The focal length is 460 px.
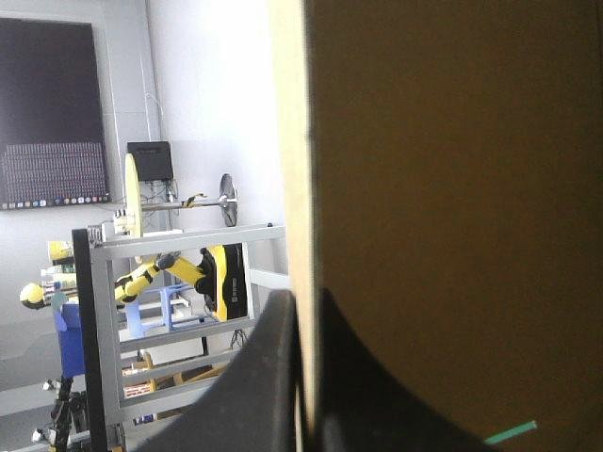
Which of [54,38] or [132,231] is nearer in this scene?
[132,231]

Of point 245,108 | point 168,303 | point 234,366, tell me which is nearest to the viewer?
point 234,366

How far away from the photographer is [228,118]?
3.31 m

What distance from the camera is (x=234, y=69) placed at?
310.6 centimetres

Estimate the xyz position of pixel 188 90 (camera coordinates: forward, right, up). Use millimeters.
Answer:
(4193, -977, 1011)

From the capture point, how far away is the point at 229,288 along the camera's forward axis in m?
3.37

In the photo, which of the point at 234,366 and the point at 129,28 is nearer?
the point at 234,366

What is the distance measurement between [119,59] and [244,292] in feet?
10.98

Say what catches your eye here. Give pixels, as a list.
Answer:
- box [452,188]

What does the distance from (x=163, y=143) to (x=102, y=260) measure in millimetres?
3903

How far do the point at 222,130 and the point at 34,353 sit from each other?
3278 mm

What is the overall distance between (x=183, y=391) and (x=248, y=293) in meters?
1.47

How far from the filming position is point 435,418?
0.214 ft

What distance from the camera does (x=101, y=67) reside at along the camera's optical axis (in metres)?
5.15

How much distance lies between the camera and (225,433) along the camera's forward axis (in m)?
0.06

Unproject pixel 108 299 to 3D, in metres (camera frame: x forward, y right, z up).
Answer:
(1.607, -0.647, -0.332)

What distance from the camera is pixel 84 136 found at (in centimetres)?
509.5

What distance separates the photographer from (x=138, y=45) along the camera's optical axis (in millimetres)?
5303
